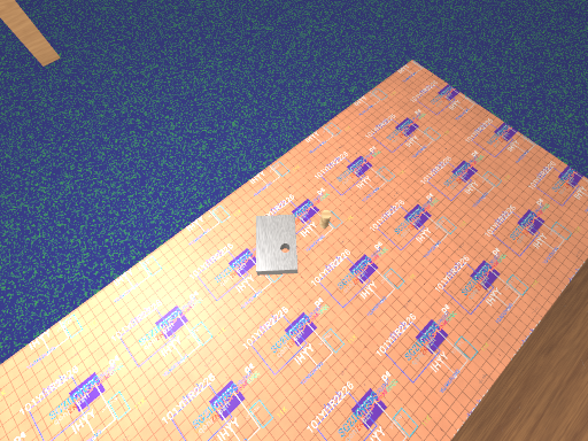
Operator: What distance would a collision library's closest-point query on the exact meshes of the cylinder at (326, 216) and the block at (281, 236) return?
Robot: 6cm.
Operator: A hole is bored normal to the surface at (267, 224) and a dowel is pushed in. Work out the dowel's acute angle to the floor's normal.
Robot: 0°.
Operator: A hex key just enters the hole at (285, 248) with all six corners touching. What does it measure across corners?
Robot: 2cm.
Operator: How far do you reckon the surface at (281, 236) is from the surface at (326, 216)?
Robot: 10cm.
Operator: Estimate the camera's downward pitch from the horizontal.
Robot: 67°.
